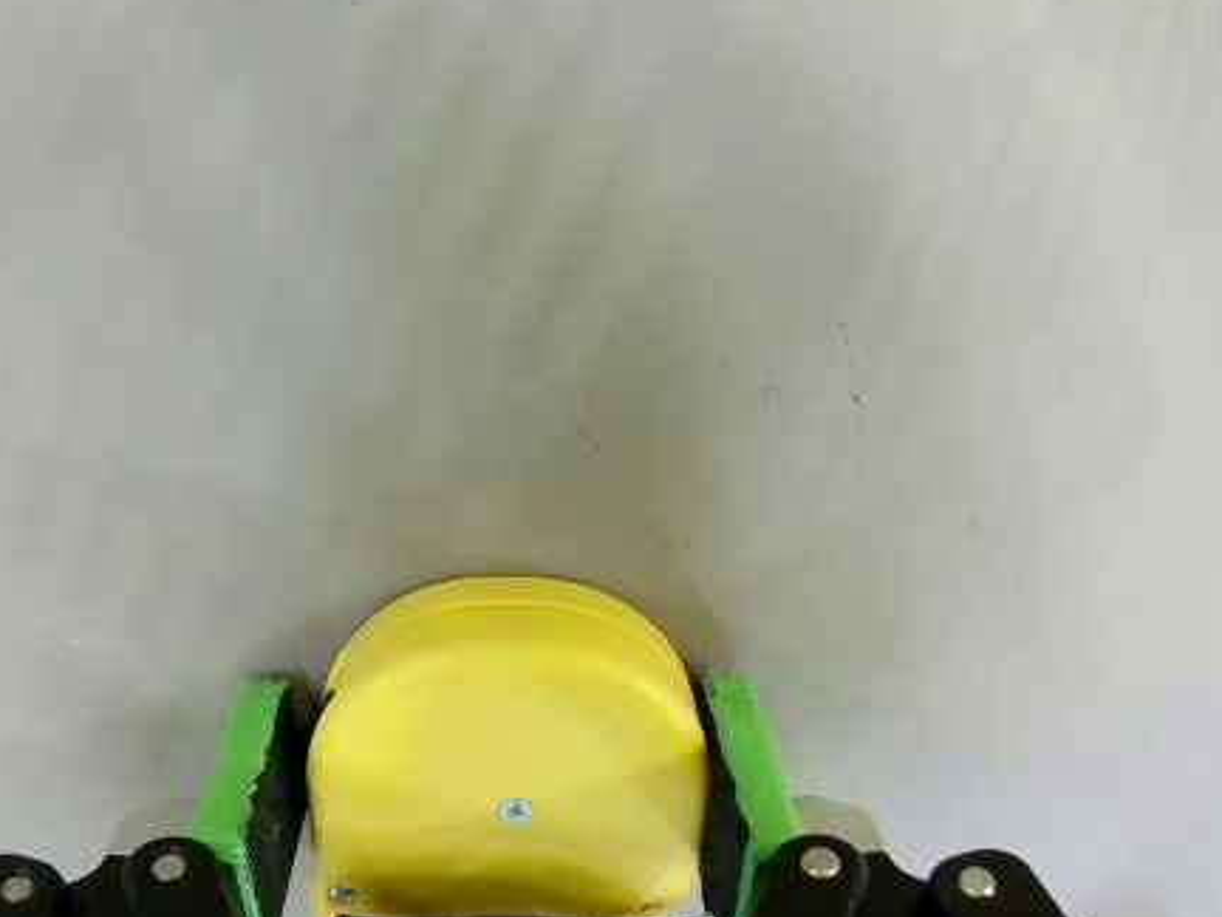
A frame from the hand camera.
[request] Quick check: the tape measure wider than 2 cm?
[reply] Yep.
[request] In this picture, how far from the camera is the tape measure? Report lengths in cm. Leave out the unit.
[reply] 12.1
